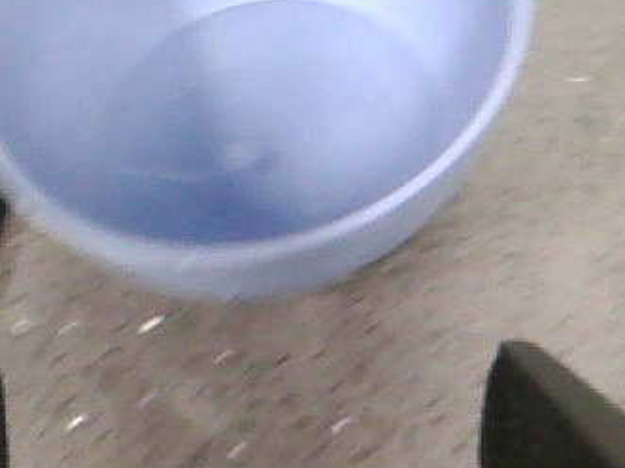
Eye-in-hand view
Quick one: depth of pixel (620, 240) (mm)? No need to be exact. Digits only. 275
Can you tell how far pixel (361, 451) is from the camera (mm)? No need to be exact. Digits only. 252
Give the depth of pixel (359, 300) relative to the camera. (Unit: mm) No need to be exact. Digits only. 273
Checking: how far is pixel (382, 185) from my camera right now (mm)? No need to be exact. Digits only. 278
